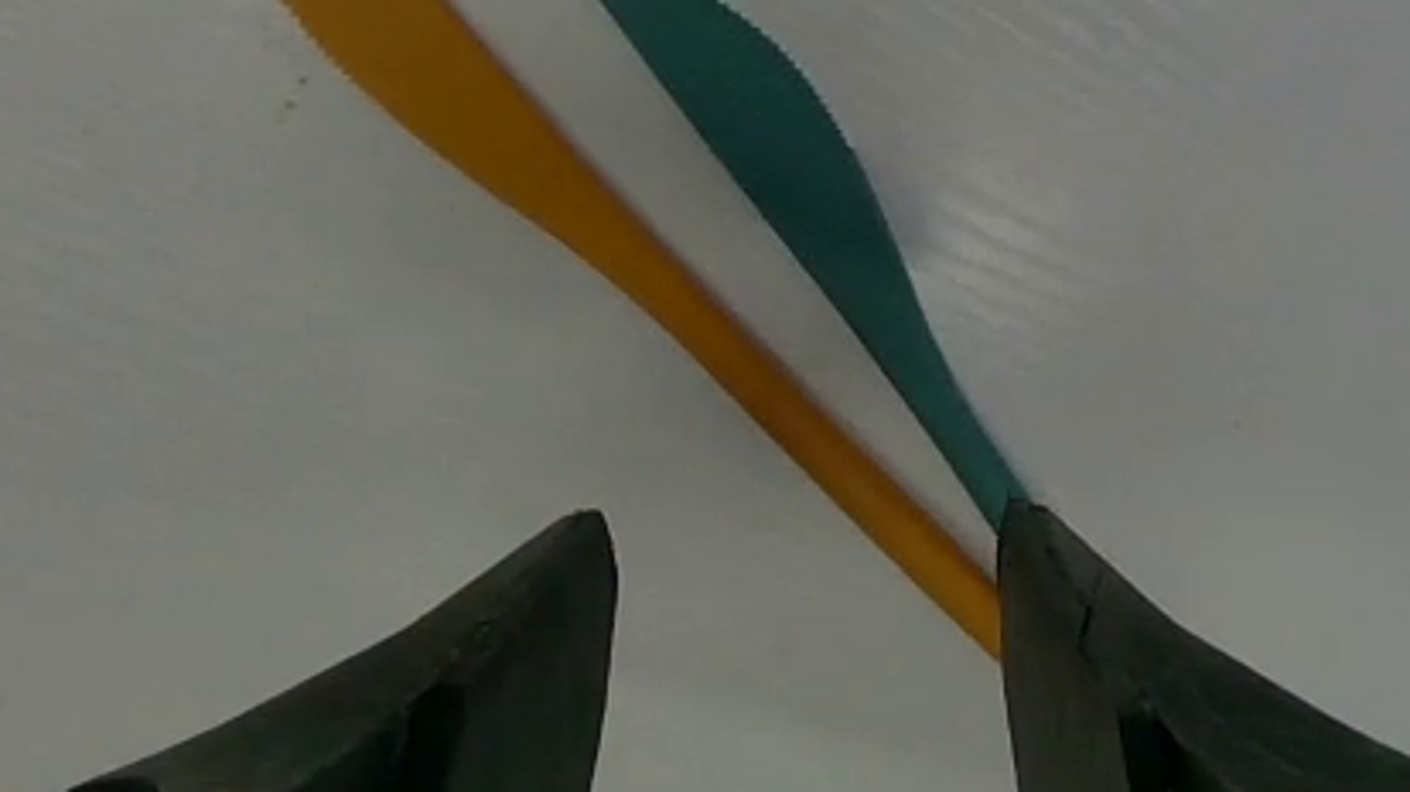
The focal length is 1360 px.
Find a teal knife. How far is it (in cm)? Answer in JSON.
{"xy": [797, 213], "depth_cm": 16.9}
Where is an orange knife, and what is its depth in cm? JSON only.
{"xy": [489, 110], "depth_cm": 15.7}
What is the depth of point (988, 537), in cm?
20.1
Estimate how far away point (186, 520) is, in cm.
18.6
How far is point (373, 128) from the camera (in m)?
0.158
